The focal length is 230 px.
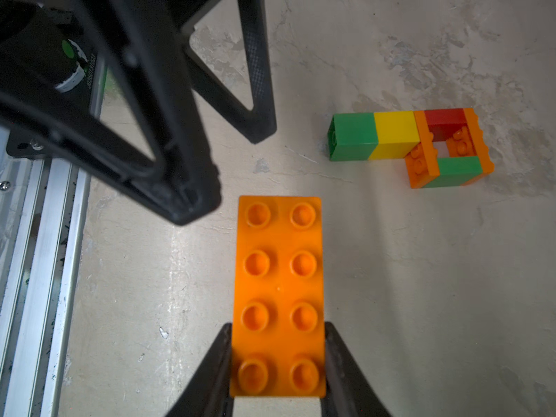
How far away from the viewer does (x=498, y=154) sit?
0.25 metres

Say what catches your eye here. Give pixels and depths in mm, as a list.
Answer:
- long orange brick (278,274): 89 mm

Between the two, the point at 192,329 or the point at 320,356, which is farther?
the point at 192,329

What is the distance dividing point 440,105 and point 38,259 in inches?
17.43

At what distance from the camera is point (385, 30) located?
0.30m

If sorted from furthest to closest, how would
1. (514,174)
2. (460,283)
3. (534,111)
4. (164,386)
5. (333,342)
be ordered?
(534,111)
(514,174)
(460,283)
(164,386)
(333,342)

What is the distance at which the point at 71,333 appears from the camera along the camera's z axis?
0.672ft

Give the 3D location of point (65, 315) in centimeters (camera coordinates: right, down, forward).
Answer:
(-19.0, 8.9, 21.0)

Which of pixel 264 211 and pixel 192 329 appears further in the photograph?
pixel 192 329

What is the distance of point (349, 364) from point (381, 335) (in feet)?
0.54

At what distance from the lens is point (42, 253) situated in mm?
223

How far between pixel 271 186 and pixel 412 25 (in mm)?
272

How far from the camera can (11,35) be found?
0.21 meters

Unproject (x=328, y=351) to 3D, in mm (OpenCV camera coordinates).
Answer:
(17, 44, 77)

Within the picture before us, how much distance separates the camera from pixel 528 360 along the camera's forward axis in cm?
20.1

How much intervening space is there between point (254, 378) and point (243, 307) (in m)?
0.02

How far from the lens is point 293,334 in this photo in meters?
0.08

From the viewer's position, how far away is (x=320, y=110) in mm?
264
